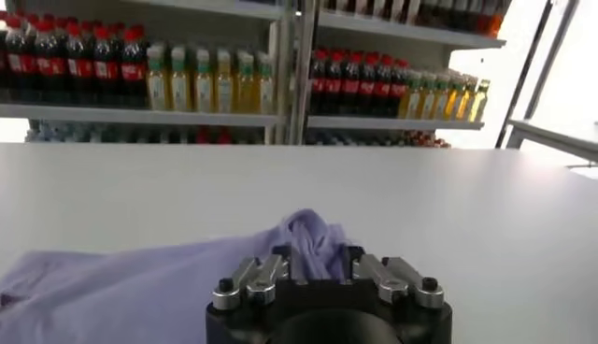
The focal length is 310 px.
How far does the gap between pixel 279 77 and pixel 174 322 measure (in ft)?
3.184

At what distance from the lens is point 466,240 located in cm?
38.2

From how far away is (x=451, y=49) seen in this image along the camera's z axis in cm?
160.7

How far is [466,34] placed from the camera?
127.3 centimetres

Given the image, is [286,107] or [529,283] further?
[286,107]

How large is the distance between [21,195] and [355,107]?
1077 millimetres

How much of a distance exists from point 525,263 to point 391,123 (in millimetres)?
980

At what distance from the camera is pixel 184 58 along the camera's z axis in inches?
39.16

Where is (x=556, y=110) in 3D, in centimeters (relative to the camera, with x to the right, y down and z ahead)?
(174.3, -45.0, 206.7)

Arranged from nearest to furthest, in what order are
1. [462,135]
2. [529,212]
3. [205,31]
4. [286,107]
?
[529,212] → [286,107] → [205,31] → [462,135]

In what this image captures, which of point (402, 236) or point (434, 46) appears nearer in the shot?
point (402, 236)

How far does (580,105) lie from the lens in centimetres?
198.1

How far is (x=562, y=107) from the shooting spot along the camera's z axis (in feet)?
6.697

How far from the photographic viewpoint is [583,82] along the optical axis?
6.425 ft

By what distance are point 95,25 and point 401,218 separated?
46.17 inches

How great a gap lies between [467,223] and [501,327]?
7.11 inches

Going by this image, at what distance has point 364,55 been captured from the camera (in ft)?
4.317

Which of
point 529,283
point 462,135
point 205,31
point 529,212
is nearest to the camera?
point 529,283

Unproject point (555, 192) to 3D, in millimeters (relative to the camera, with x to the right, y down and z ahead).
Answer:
(478, 27, 568)

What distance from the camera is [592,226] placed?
45.6cm

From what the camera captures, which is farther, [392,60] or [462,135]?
[462,135]

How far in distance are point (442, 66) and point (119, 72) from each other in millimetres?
1522

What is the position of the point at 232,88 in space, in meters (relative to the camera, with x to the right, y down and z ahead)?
(-0.230, -0.305, 1.059)
